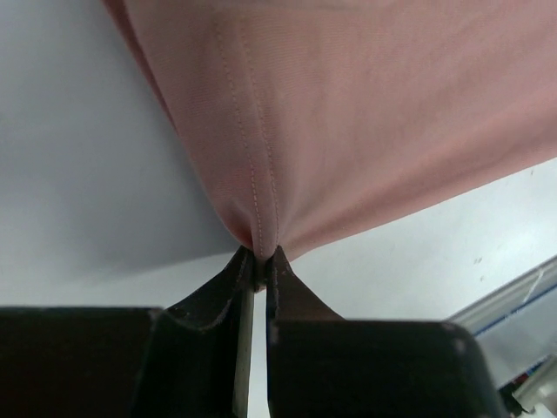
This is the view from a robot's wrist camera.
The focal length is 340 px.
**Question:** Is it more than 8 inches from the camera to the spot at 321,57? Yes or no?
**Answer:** No.

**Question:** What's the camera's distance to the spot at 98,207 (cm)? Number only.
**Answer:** 11.4

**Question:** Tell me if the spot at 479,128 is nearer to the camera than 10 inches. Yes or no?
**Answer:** Yes.

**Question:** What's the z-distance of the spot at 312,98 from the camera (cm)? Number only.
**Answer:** 12.3

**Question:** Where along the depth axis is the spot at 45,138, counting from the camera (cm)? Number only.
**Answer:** 9.5

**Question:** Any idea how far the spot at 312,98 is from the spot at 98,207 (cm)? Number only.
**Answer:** 8.3

